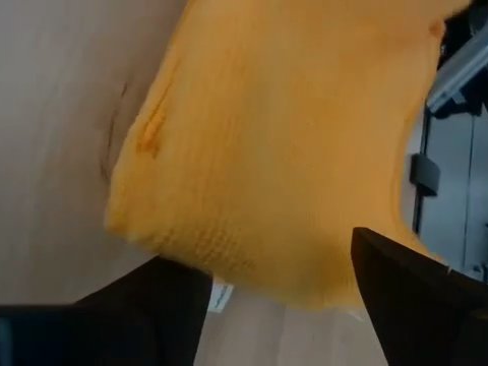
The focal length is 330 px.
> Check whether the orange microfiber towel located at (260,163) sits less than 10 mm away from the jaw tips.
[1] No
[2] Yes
[1]
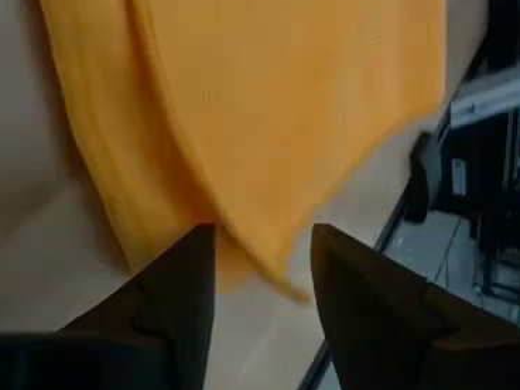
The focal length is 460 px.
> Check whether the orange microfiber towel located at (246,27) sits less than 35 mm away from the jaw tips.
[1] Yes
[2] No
[2]
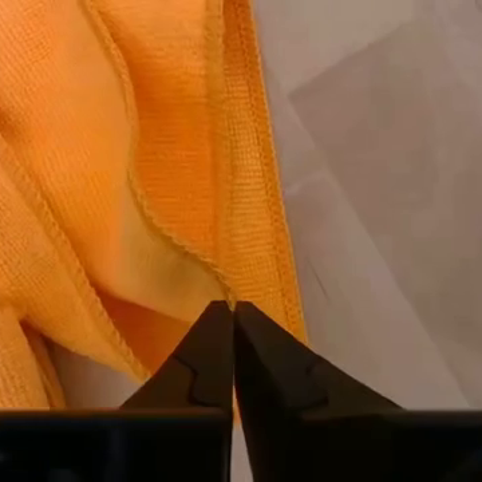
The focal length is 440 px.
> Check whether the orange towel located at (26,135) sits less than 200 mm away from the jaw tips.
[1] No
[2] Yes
[2]
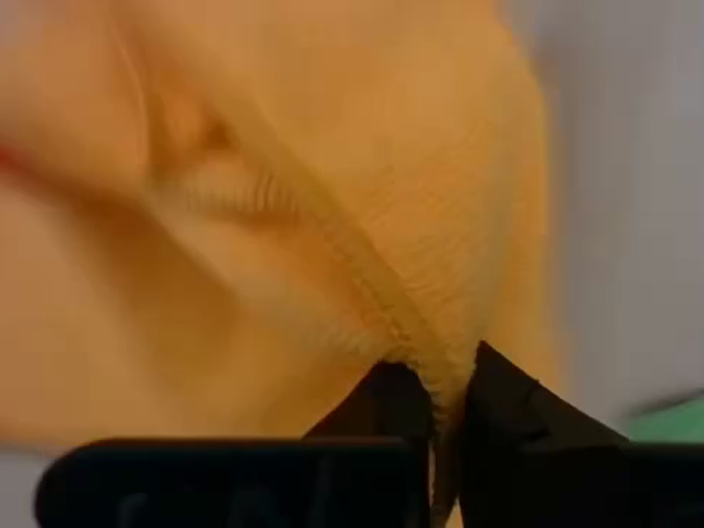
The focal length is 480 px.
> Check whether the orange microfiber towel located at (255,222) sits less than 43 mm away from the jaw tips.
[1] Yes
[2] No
[2]
